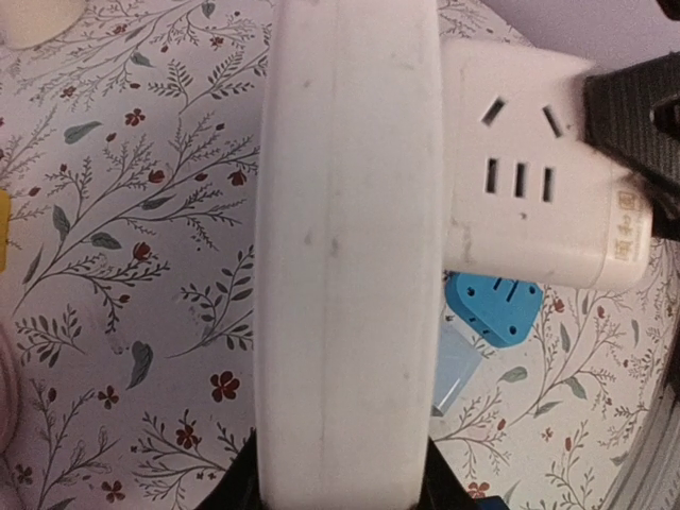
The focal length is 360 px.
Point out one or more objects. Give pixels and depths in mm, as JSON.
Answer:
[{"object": "strip", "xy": [345, 266], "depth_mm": 57}, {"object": "white cube plug", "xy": [531, 181], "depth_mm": 64}]

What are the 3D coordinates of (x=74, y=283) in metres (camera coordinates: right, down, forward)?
(-0.159, 0.020, 0.179)

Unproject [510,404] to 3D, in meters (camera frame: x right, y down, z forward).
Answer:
(0.116, 0.103, 0.209)

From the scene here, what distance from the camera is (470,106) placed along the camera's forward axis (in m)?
0.065

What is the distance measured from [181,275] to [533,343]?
240mm

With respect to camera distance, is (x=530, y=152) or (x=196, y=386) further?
(x=196, y=386)

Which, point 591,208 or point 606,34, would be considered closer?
point 591,208

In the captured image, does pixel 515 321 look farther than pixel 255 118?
No

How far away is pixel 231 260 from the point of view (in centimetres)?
20.7

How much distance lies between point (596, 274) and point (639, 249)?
0.47 inches

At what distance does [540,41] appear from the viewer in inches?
17.08

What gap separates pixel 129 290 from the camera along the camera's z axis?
0.187 meters

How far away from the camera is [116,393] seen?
6.45 inches

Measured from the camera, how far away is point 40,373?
155 mm

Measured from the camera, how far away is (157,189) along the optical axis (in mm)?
213

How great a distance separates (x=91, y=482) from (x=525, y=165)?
239 mm

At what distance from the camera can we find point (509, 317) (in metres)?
0.214

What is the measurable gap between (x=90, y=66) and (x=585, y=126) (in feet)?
1.148
